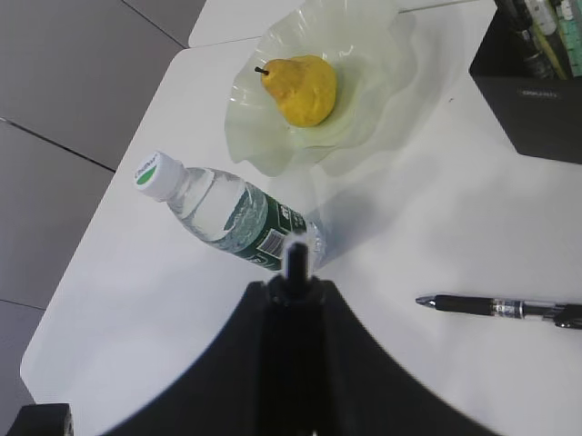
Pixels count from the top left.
(1) What's the minimum gripper opening that fits around the yellow pear at (302, 86)? Reply in plain English.
Solution: Approximately 6.9 cm.
(2) Is it the black pen holder at (532, 100) or the yellow pear at (302, 86) that's farther from the camera? Reply in plain English.
Solution: It's the yellow pear.
